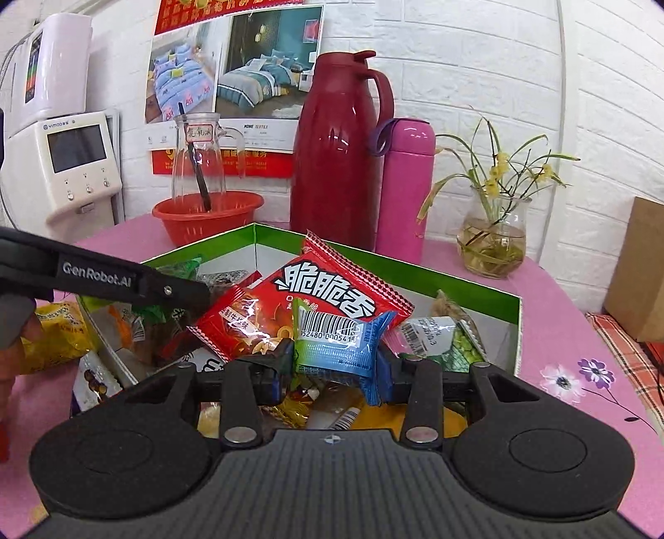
depth of the blue-green packet seen at (335,348)
The image puts the blue-green packet seen at (335,348) at a depth of 12.5 cm.
quick q: point (570,341) farther from cam than point (97,222)? Reply YES or NO.
NO
Say which is nearer to the lens: point (233,172) or point (240,254).
Weighing point (233,172) against point (240,254) for camera distance, the nearer is point (240,254).
Is point (205,99) less than 30 cm away from where the picture was taken? Reply YES or NO.
NO
How far off is point (239,313) from whoever took this picture?
In this image, the depth of point (239,313) is roughly 17.6 cm.
